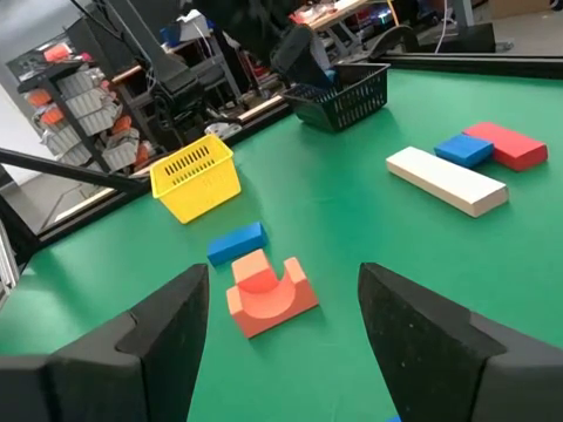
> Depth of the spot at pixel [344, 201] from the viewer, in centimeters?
40.5
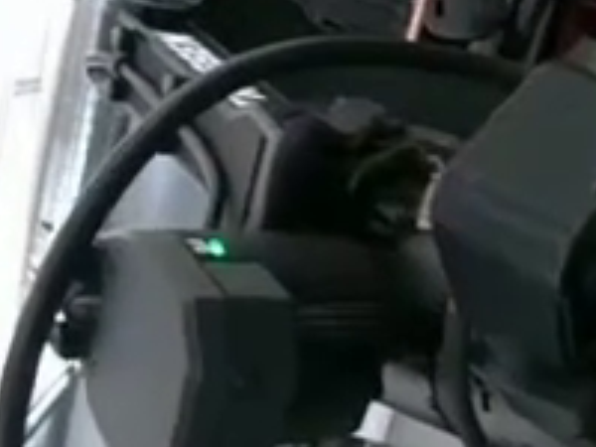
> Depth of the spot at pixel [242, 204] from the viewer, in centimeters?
27.9
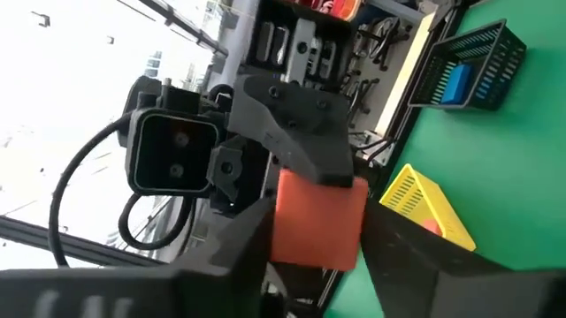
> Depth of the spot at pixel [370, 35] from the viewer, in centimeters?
328.6
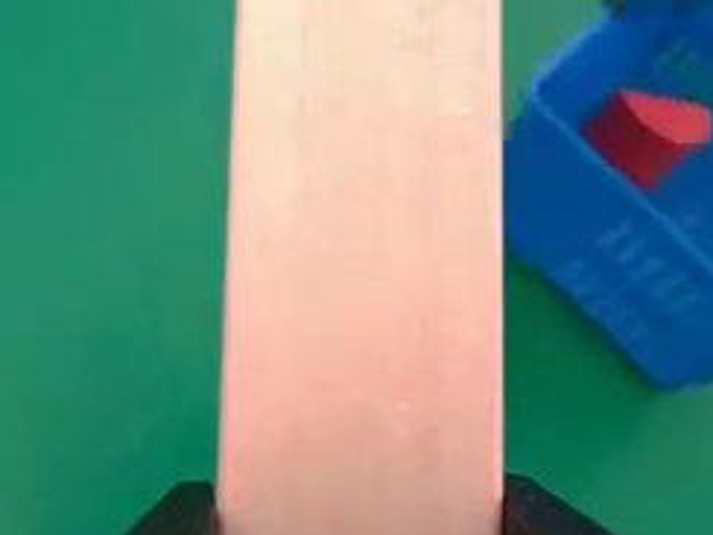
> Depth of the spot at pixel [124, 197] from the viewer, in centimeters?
27.0
